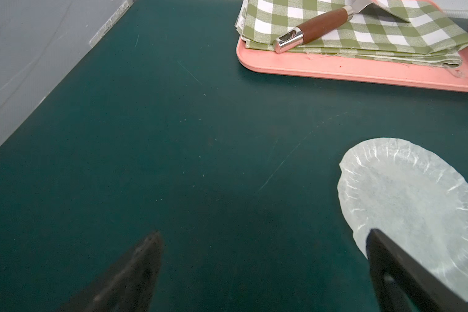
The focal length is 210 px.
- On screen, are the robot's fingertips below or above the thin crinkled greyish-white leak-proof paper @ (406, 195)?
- In the photo, the robot's fingertips are below the thin crinkled greyish-white leak-proof paper @ (406, 195).
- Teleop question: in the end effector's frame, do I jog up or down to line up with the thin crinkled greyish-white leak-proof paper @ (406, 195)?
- Shift down.
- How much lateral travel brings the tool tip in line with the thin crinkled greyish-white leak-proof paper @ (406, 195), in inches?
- Around 4.7 in right.
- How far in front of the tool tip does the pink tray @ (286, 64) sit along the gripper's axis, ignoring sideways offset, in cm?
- 20.4 cm more.
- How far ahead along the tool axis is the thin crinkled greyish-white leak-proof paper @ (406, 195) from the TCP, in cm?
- 6.8 cm forward.
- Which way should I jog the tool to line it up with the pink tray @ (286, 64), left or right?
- right
